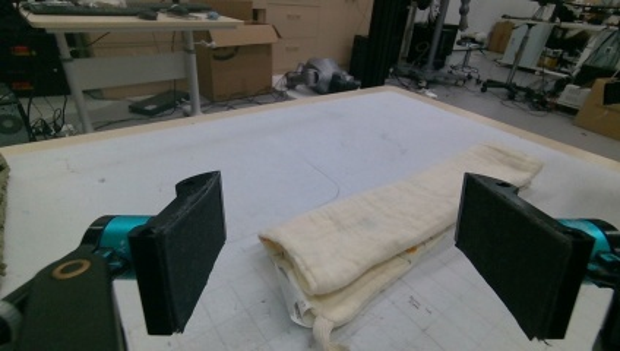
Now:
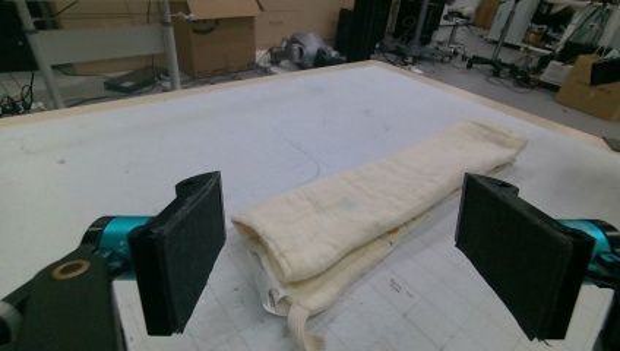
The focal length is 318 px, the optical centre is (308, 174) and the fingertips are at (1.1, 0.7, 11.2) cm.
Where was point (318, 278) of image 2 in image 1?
[340, 293]
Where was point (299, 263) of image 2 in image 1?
[323, 277]
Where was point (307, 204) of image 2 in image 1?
[330, 222]
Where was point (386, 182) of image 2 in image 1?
[404, 203]
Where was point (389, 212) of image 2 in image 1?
[408, 232]
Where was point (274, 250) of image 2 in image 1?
[300, 265]
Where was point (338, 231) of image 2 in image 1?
[359, 249]
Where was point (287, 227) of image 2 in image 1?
[311, 243]
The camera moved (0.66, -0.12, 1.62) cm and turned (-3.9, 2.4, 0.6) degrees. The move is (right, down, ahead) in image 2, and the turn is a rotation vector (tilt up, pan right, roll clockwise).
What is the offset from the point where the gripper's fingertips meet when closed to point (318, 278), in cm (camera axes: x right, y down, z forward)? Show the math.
In image 1: (340, 293)
Lens distortion: small
With the camera's turn undone = (340, 293) rotated by (3.9, -2.4, -0.6) degrees = (327, 268)
Disparity in y = 268 − 278 = -10 px
Pixels from centre = 268 − 174 = 94 px
Depth = (focal length × move down − pixels from centre × move ahead) / disparity = (318 × (-0.12) − 94 × 1.62) / (-10) = (-38.16 − 152.28) / (-10) = -190.44 / (-10) = 19.0 cm
Right of the camera = (x − centre x) × depth / focal length = (318 − 308) × 19.0 / 318 = 0.6 cm
Down from the camera = (y − centre y) × depth / focal length = (278 − 174) × 19.0 / 318 = 6.2 cm
Offset = (right, down, depth) − fingertips = (0.6, 6.2, 19.0) − (1.1, 0.7, 11.2) = (-0.5, 5.5, 7.8) cm
Is that point where the fingertips would close? no
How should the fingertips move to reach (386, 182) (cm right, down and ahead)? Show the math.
In image 1: (404, 203)
Lens distortion: small
With the camera's turn undone = (404, 203) rotated by (3.9, -2.4, -0.6) degrees = (389, 180)
Disparity in x = 389 − 386 = 3 px, too small to triangulate
Estimated depth ≈ 25.7 cm
Right of the camera = (x − centre x) × depth / focal length = (386 − 308) × 25.7 / 318 = 6.3 cm
Down from the camera = (y − centre y) × depth / focal length = (182 − 174) × 25.7 / 318 = 0.6 cm
Offset = (right, down, depth) − fingertips = (6.3, 0.6, 25.7) − (1.1, 0.7, 11.2) = (5.2, -0.1, 14.5) cm
Is that point where the fingertips would close? no
